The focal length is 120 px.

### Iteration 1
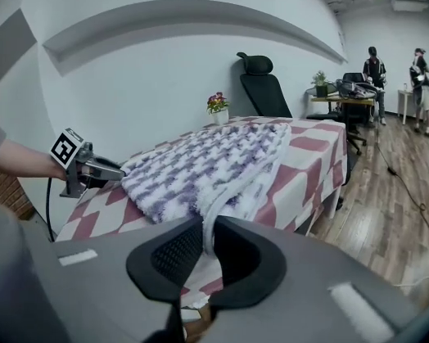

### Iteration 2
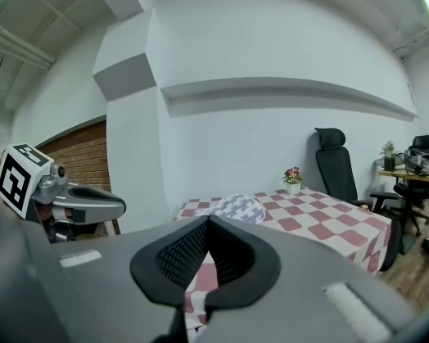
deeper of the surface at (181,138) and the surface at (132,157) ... surface at (181,138)
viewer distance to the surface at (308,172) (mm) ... 829
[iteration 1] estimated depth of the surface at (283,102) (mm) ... 815
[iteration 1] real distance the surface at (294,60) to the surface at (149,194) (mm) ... 1722
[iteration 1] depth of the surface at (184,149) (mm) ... 310
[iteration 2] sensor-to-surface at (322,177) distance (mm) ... 640
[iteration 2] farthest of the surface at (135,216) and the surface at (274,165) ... surface at (274,165)
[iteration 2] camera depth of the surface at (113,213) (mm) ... 140
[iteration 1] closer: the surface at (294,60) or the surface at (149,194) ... surface at (149,194)
